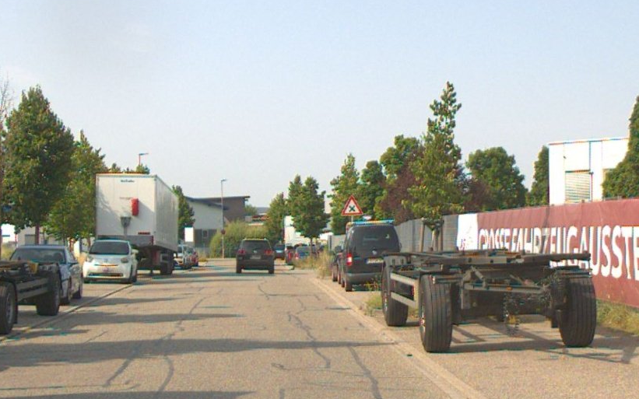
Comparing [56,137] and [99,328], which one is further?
[56,137]

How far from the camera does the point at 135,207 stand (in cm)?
5311

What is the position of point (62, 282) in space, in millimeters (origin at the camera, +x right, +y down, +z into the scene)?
(-5679, 1752, 27704)

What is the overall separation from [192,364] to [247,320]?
27.6ft

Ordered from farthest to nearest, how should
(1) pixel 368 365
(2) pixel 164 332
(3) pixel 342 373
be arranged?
(2) pixel 164 332 > (1) pixel 368 365 > (3) pixel 342 373

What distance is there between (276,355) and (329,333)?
4.14 m

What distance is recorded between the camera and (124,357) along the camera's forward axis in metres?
17.5

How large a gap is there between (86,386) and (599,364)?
238 inches

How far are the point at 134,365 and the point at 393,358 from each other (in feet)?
11.6

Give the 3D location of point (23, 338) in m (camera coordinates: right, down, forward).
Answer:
(-5.17, 2.32, 21.87)

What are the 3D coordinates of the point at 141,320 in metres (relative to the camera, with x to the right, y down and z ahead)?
(-3.58, 2.31, 25.14)

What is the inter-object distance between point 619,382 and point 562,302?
4.51 m

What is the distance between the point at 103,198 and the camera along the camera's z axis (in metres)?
53.3

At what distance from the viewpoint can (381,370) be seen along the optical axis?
15.5m

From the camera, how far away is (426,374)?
15211 mm

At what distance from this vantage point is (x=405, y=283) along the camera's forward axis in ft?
74.2

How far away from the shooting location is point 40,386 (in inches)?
561

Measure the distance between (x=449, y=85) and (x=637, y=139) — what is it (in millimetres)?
45430

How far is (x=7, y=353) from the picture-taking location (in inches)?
747

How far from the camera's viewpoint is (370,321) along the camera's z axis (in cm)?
2449

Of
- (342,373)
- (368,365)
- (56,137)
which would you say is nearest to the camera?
(342,373)

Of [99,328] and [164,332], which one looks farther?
[99,328]
